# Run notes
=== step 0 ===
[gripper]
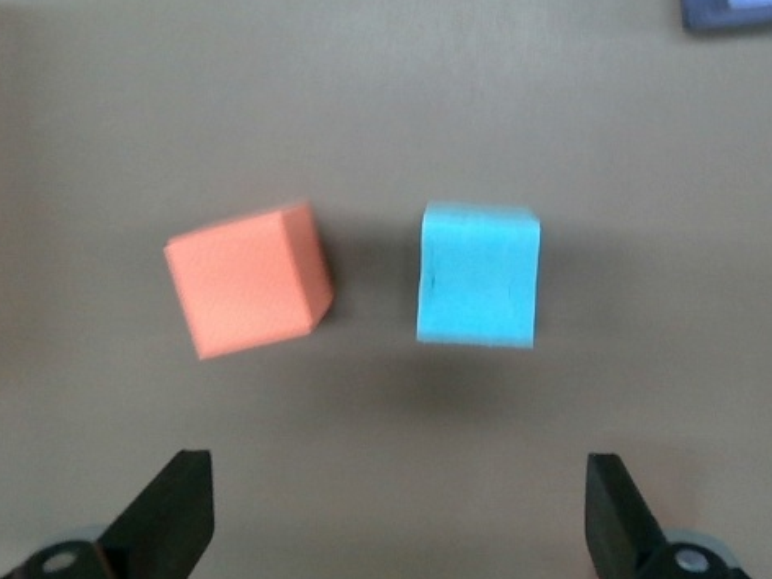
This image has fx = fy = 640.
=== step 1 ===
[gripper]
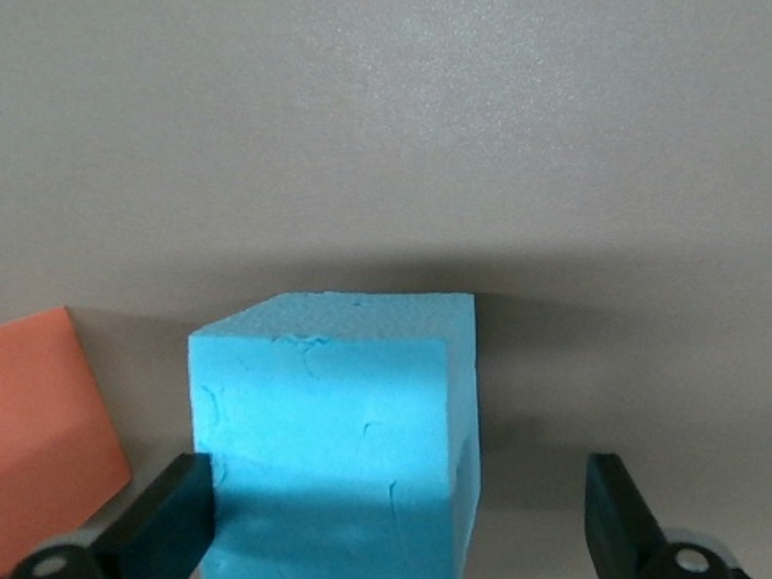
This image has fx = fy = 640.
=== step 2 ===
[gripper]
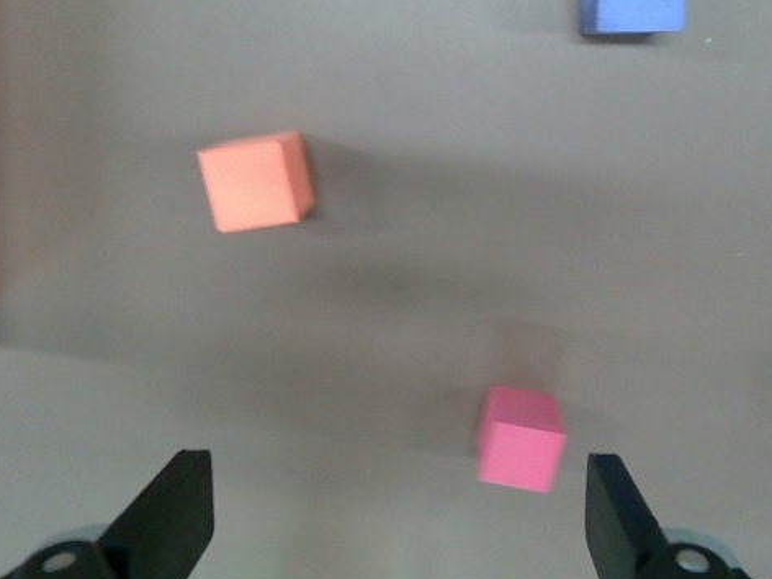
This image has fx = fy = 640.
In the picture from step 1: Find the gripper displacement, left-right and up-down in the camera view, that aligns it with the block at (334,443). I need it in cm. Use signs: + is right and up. [-1.2, 2.0]
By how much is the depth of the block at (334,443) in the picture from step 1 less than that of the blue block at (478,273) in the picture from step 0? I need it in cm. 17.6
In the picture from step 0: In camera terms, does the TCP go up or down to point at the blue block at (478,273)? up
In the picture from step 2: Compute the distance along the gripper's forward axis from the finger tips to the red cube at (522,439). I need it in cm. 34.3
